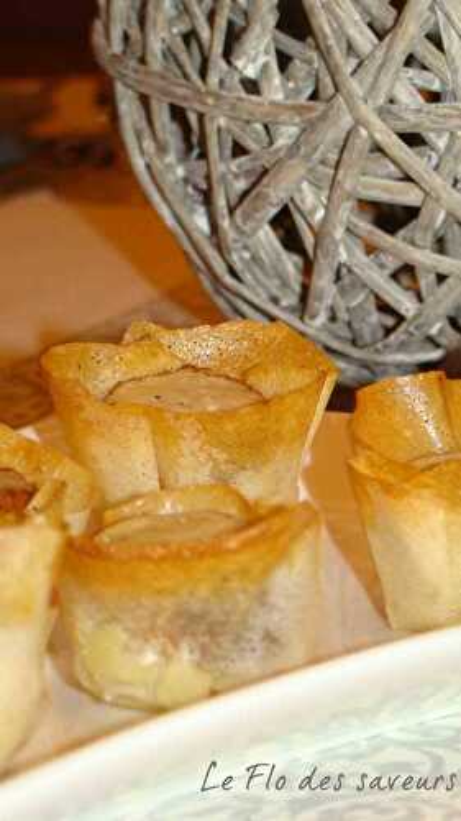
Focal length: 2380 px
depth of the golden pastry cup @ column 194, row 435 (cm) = 43.7
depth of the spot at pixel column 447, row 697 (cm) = 40.4
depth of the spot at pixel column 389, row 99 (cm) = 46.6
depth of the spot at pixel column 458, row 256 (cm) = 48.8
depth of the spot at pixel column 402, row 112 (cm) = 46.2
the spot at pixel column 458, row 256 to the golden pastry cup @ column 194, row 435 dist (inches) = 3.2
